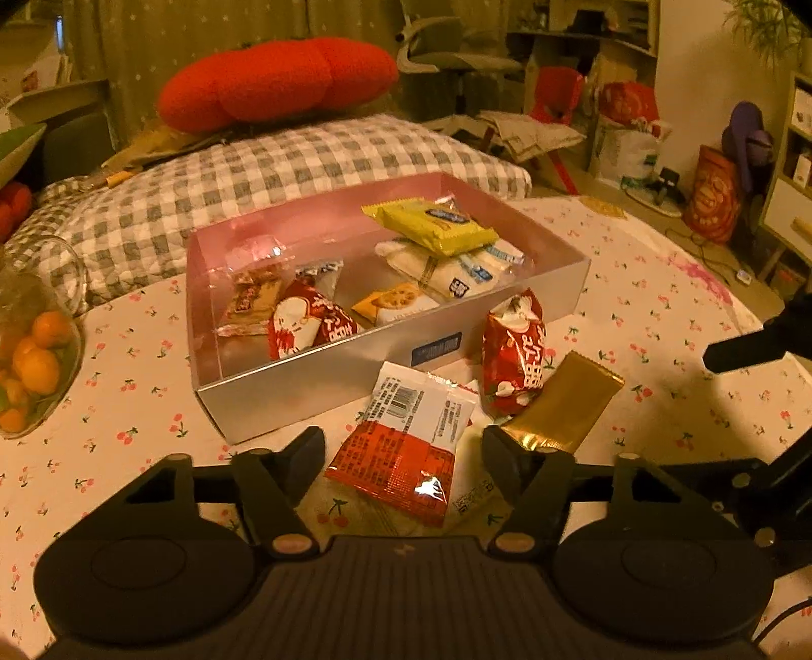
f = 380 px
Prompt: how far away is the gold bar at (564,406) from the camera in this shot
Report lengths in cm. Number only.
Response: 18.2

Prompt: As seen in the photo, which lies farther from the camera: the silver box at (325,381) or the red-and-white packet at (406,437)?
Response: silver box

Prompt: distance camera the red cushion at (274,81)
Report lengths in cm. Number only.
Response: 34.8

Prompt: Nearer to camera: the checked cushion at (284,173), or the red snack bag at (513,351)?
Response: red snack bag

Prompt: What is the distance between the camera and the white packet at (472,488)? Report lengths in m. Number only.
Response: 0.151

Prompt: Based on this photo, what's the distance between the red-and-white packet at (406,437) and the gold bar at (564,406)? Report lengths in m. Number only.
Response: 0.087

